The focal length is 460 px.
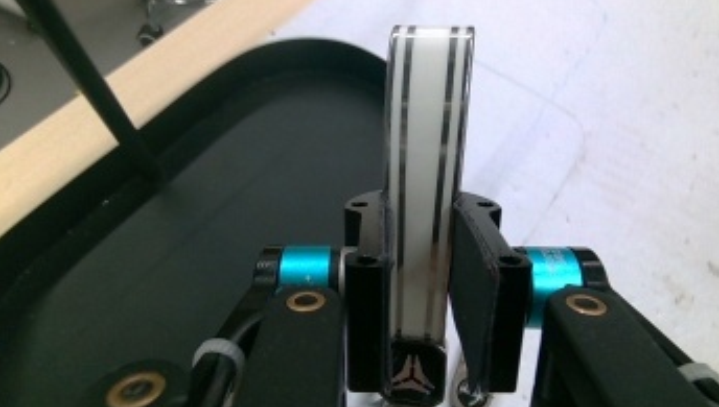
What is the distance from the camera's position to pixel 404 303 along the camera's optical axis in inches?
4.46

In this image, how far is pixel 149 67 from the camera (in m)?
0.357

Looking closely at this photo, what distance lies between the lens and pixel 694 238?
0.274 meters

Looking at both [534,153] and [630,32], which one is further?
[630,32]

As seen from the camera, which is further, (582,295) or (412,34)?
(412,34)

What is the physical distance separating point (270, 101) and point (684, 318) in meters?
0.290

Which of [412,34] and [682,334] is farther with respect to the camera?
[682,334]

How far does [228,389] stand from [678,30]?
0.446 meters

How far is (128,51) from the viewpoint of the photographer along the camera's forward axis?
1.257m

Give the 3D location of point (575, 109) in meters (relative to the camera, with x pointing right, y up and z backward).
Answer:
(0.156, 0.068, -0.322)

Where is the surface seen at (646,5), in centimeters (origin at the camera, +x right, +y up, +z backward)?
(24.6, 17.0, -37.8)

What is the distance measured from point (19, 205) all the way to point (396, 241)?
298mm

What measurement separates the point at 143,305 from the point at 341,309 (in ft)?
0.713

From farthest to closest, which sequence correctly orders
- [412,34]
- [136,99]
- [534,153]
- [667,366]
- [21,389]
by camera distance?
[136,99]
[534,153]
[21,389]
[412,34]
[667,366]

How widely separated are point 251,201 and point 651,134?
277mm

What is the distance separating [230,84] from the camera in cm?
30.9

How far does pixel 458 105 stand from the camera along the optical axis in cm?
9.5

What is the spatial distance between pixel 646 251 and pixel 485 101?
144 mm

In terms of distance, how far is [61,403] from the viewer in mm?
225

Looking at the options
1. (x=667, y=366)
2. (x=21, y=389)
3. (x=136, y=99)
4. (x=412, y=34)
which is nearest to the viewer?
(x=667, y=366)

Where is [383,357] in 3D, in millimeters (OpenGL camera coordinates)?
(5, -29, -84)

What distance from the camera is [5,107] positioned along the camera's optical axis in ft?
3.811

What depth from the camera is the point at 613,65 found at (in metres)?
0.343
